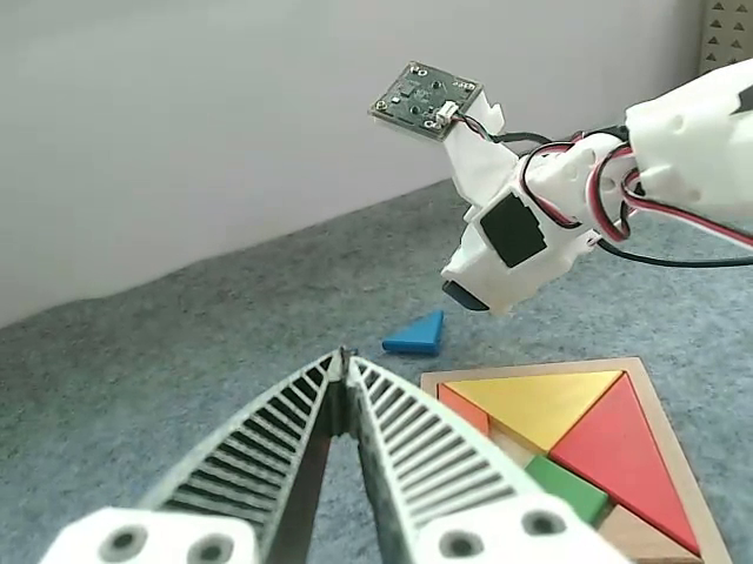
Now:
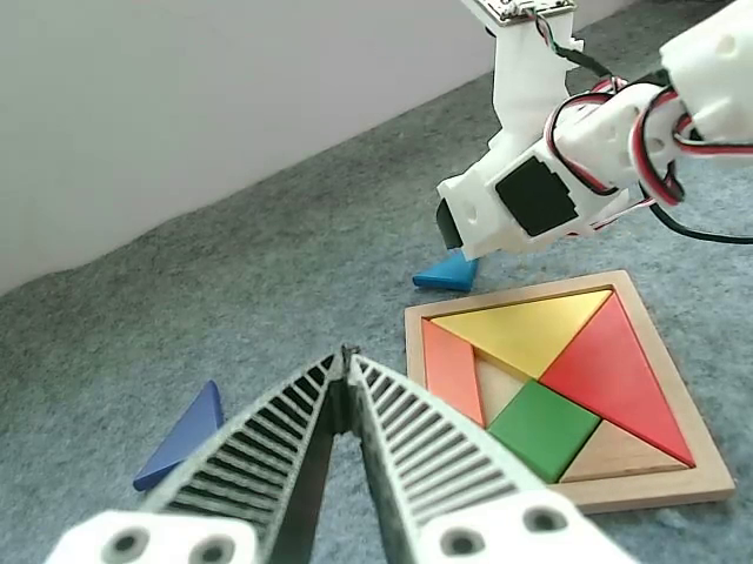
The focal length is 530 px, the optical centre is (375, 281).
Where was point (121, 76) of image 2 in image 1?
[177, 126]
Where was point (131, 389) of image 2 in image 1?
[144, 424]
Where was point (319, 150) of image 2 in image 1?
[349, 211]
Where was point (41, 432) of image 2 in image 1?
[51, 458]
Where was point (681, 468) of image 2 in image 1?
[691, 560]
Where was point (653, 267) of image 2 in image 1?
[668, 359]
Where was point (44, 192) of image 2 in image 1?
[86, 223]
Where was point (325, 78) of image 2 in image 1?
[363, 145]
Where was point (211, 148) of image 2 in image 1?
[249, 199]
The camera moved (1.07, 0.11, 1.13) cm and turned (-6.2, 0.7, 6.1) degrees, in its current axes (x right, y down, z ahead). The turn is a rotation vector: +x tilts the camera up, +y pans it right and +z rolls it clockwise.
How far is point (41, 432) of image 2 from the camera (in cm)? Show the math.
Same point in image 1: (51, 458)
Lens distortion: small
Corrected for the turn = (51, 458) rotated by (6.2, -0.7, -6.1) degrees = (70, 430)
Parallax in x = 70 − 41 = 29 px
Pixels from centre = 70 − 375 = -305 px
Depth = (focal length × move right − pixels from centre × move ahead) ÷ parallax = (530 × 1.07 − (-305) × 1.13) ÷ 29 = (567.1 − (-344.65)) ÷ 29 = 911.75 ÷ 29 = 31.4 cm
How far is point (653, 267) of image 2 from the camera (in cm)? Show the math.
Same point in image 1: (668, 359)
Lens distortion: small
Corrected for the turn = (668, 359) rotated by (6.2, -0.7, -6.1) degrees = (661, 270)
Parallax in x = 661 − 653 = 8 px, too small to triangulate
Depth ≈ 29.0 cm
